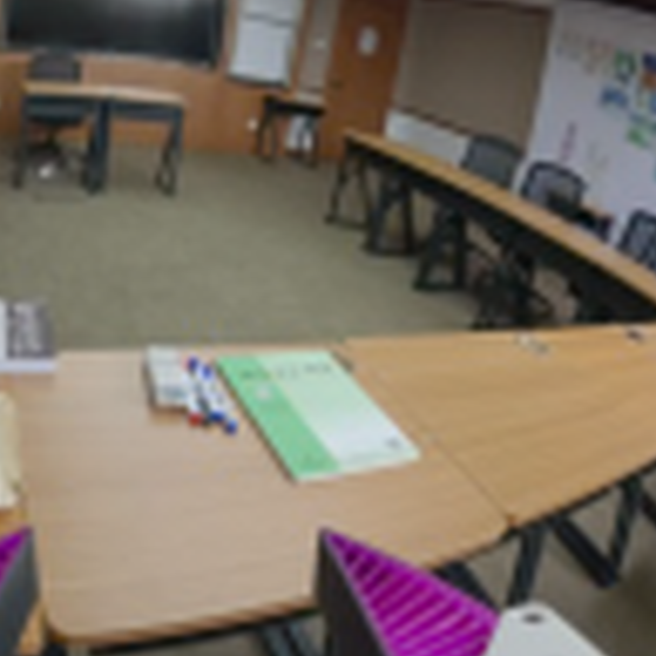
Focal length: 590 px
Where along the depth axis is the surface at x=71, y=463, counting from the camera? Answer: about 0.62 m
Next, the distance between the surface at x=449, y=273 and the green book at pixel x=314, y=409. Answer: about 3.64 m
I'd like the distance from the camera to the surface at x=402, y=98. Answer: about 7.47 m
